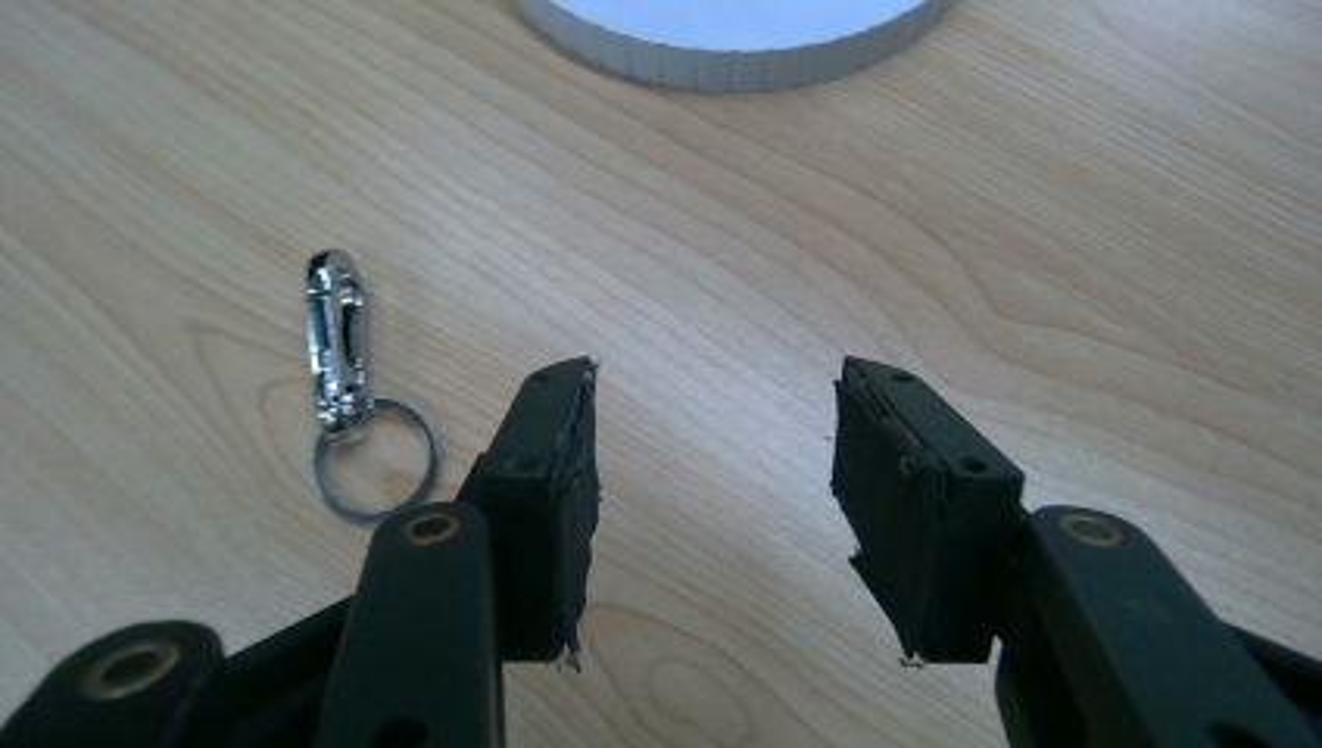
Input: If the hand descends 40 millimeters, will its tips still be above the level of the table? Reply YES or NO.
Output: YES
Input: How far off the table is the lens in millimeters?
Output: 161 millimeters
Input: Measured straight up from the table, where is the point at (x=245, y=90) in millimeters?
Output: 0 millimeters
